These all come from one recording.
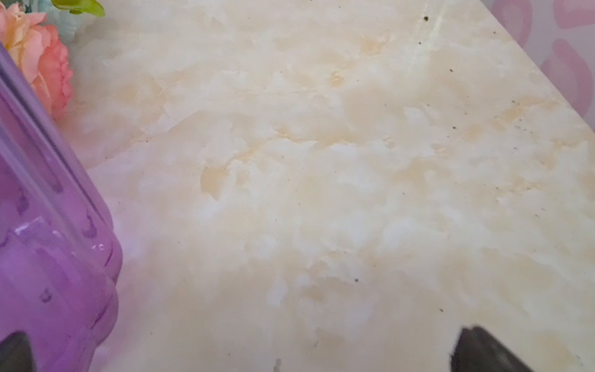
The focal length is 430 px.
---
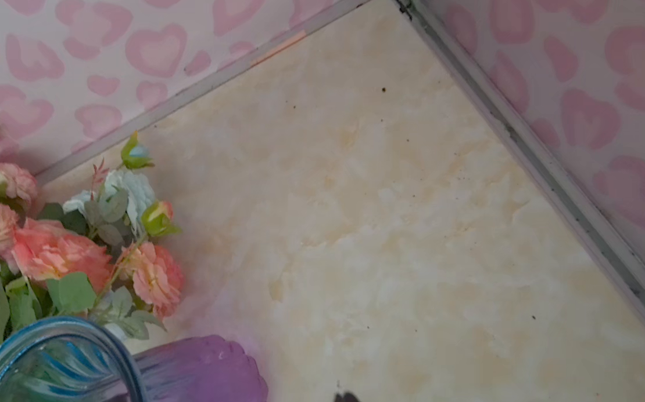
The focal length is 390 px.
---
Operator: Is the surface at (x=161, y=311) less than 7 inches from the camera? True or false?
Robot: false
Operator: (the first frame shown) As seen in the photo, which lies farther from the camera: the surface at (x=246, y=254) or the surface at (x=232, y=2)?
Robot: surface at (x=232, y=2)
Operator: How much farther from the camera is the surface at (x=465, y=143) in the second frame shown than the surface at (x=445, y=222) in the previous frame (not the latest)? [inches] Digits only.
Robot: 6.6
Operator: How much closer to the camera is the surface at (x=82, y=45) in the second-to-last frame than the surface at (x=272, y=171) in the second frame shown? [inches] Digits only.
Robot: 5.6
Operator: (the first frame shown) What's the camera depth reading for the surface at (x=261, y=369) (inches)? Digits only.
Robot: 7.2
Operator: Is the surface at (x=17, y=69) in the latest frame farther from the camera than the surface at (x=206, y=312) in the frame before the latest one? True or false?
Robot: true
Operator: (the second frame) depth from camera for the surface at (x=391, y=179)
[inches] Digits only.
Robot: 15.8
